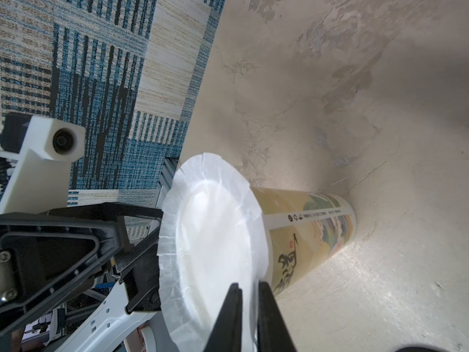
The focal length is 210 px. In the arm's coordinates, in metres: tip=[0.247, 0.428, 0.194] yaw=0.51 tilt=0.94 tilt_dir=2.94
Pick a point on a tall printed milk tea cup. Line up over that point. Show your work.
Tall printed milk tea cup: pixel (307, 228)
Where the gripper would land: (378, 241)
Gap right in the image ≈ -0.015 m
Gap up in the image ≈ 0.021 m
Image right, in the arm's axes = (cos(yaw), sin(yaw)) = (cos(0.51), sin(0.51)) = (0.873, 0.488)
Image up, in the arm's axes = (-sin(yaw), cos(yaw)) = (-0.488, 0.873)
Move = gap right × image right + gap up × image up = -0.015 × (0.873, 0.488) + 0.021 × (-0.488, 0.873) = (-0.023, 0.011) m
Goal = tip + move = (0.247, 0.428) + (-0.023, 0.011) = (0.224, 0.439) m
Distance to move = √((-0.023)² + 0.011²) = 0.025 m
Already lined up (within 0.02 m)? 0.025 ≥ 0.02, so no
